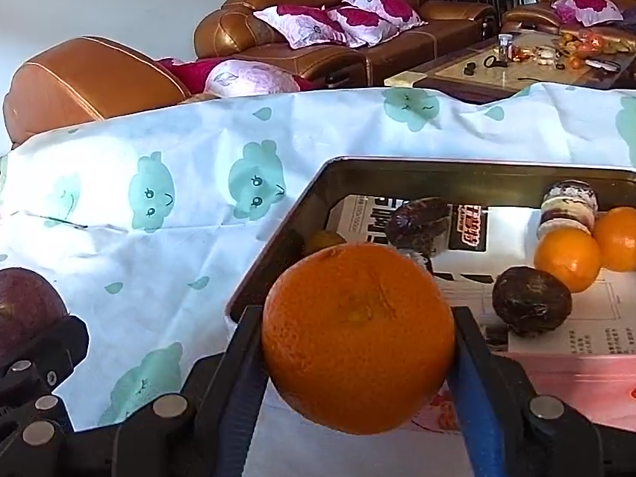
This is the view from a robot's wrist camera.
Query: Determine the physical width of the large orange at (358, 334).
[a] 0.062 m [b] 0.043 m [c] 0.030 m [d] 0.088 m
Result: [b]
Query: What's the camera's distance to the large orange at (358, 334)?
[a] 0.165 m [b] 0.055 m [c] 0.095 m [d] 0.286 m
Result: [c]
